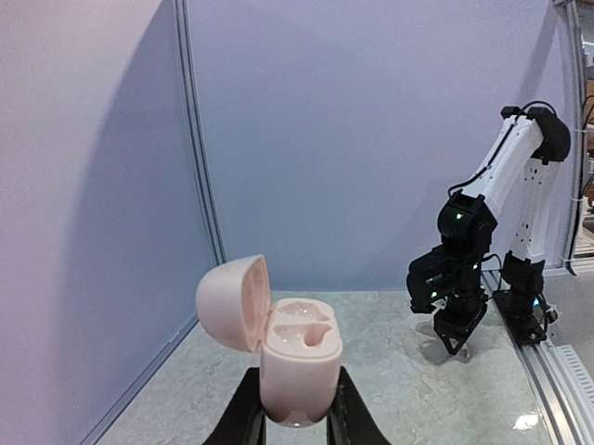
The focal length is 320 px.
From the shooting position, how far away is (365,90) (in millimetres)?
691

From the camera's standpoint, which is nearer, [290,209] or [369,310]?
[369,310]

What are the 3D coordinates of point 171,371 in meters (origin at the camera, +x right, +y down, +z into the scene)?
(-0.249, 0.312, 0.557)

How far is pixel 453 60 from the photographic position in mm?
612

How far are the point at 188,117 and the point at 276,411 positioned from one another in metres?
0.853

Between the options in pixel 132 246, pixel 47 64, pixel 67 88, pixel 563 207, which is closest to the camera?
pixel 47 64

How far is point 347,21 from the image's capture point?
2.120 ft

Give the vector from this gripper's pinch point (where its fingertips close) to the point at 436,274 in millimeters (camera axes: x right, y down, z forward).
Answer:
(206, 30, 329)

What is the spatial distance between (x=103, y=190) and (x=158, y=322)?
317 mm

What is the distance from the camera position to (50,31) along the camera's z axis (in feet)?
1.182

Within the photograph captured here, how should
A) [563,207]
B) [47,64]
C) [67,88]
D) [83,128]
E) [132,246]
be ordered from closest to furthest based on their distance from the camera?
[47,64], [67,88], [83,128], [132,246], [563,207]

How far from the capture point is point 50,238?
0.400 meters

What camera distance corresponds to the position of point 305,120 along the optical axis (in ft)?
2.463

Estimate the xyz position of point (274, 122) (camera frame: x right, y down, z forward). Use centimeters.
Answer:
(-5.0, -24.0, 77.2)

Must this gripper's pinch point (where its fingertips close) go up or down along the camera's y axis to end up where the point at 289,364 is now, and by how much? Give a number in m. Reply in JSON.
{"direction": "up", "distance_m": 0.020}

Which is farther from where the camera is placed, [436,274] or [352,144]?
[352,144]

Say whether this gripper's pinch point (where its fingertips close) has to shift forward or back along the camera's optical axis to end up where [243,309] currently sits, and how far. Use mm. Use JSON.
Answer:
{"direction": "back", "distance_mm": 21}

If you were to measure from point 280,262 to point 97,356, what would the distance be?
550mm

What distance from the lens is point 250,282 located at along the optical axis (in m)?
0.080

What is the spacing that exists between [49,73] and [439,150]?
82.1 cm

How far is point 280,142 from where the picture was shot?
0.784 meters

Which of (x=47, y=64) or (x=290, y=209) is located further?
(x=290, y=209)

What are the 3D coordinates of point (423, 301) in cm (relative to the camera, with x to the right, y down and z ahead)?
(18.9, 12.2, 42.4)

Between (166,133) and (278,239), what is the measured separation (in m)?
0.411

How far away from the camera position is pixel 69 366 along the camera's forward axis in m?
0.395

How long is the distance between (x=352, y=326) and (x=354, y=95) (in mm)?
527

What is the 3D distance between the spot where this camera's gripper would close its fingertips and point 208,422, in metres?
0.464
